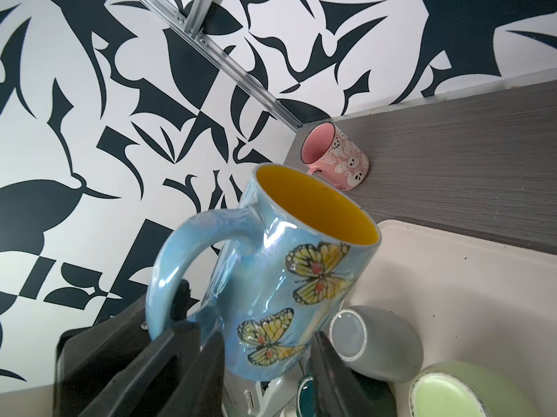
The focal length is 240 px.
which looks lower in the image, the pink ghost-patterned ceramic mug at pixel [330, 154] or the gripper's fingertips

the gripper's fingertips

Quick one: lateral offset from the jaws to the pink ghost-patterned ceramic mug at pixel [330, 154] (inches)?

right: 4.0 inches

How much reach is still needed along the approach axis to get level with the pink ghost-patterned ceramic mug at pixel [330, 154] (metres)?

approximately 0.362 metres

